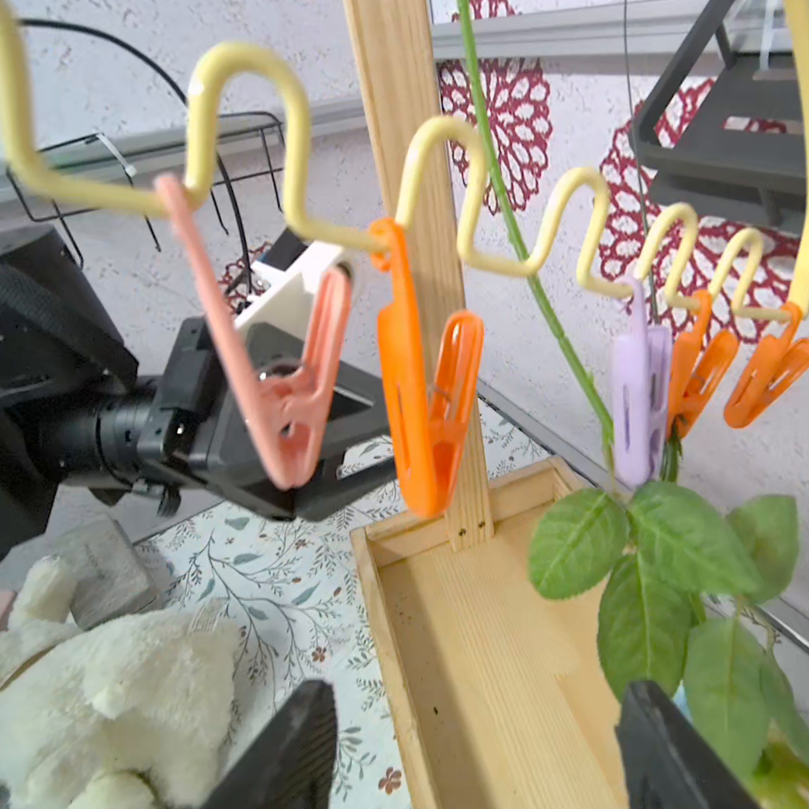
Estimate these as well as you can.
Prompt: If this image were projected onto a see-through screen, is the green leaf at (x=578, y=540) on the right or left for viewers behind the screen?
Response: left

Prompt: If the lilac clothespin were slid straight up to the top edge of the photo, would it still be in the left half?
Response: no

Prompt: To push the green leaf off the nearer of the photo's left and right edges, which side of it do I poke, left or right?
Response: left

